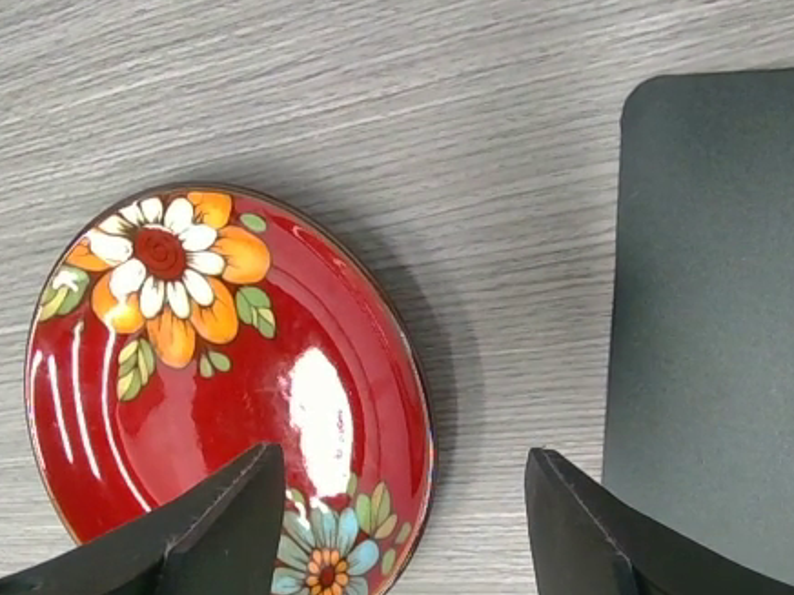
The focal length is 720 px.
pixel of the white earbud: no white earbud visible
the red floral plate near (221, 395) lateral position vs fingertips (inches): 2.5 to the left
